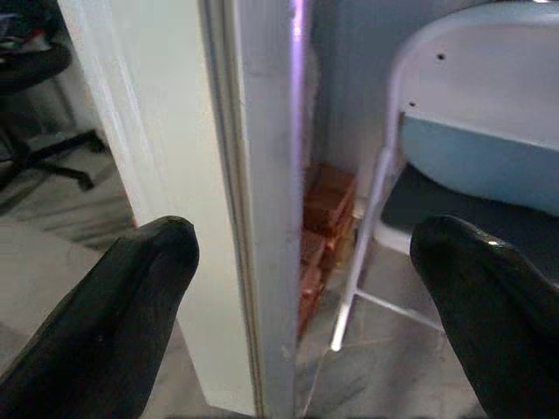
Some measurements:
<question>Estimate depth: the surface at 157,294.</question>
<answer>3.0 in</answer>
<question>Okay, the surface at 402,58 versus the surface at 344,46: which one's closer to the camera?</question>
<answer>The surface at 402,58</answer>
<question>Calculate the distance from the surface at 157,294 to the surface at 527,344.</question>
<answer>2.8 in</answer>
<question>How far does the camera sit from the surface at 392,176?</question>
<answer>26.3 in</answer>
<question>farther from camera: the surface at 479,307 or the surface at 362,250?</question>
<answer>The surface at 362,250</answer>
